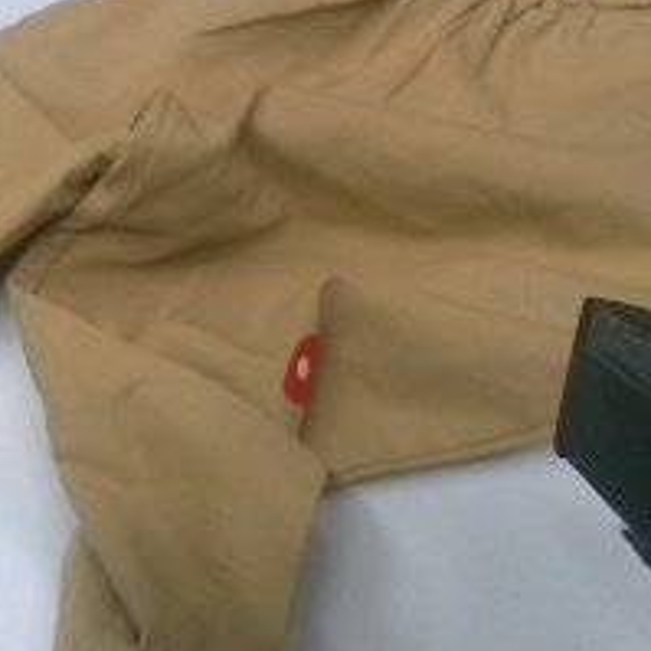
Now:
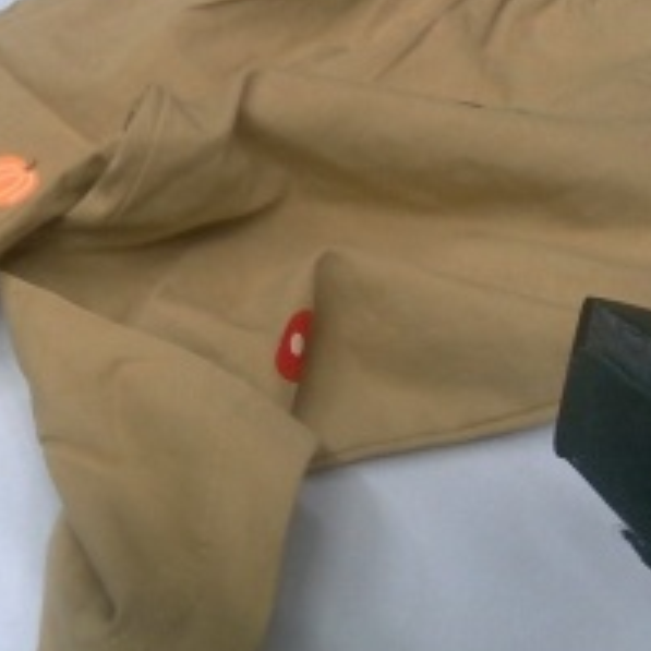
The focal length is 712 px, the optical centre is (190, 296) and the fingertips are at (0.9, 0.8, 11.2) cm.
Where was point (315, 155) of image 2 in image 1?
[319, 172]
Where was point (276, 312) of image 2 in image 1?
[283, 337]
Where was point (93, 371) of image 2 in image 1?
[108, 393]
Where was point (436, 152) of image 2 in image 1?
[437, 171]
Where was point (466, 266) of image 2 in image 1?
[466, 290]
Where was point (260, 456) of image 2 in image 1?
[273, 483]
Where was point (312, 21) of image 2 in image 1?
[316, 47]
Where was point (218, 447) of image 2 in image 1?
[228, 469]
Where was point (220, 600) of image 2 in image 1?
[238, 623]
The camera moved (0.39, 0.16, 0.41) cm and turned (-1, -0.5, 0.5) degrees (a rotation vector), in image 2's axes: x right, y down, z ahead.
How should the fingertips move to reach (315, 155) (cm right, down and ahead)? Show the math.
Same point in image 1: (319, 172)
Lens distortion: small
Corrected for the turn = (319, 172) rotated by (1, 0.5, -0.5) degrees = (325, 158)
Shift in x = 325 - 315 = 10 px
Pixels from centre = 325 - 190 = 135 px
Depth = (focal length × move right - pixels from centre × move ahead) / shift = (712 × 0.39 - 135 × 0.41) / 10 = (277.68 - 55.35) / 10 = 222.33 / 10 = 22.2 cm
Right of the camera = (x - centre x) × depth / focal length = (315 - 190) × 22.2 / 712 = 3.9 cm
Down from the camera = (y - centre y) × depth / focal length = (155 - 296) × 22.2 / 712 = -4.4 cm
From the fingertips = (right, down, depth) - fingertips = (3.9, -4.4, 22.2) - (0.9, 0.8, 11.2) = (3.0, -5.2, 11.0) cm
If I closed now, would that point be between the fingertips? no
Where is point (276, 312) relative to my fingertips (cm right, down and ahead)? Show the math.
Same point in image 1: (283, 337)
Lens distortion: small, but the point shifts too little to triangulate reliably
Estimated depth ≈ 19.8 cm
Right of the camera = (x - centre x) × depth / focal length = (276 - 190) × 19.8 / 712 = 2.4 cm
Down from the camera = (y - centre y) × depth / focal length = (312 - 296) × 19.8 / 712 = 0.4 cm
From the fingertips = (right, down, depth) - fingertips = (2.4, 0.4, 19.8) - (0.9, 0.8, 11.2) = (1.5, -0.4, 8.6) cm
If I closed now, would that point be between the fingertips? no
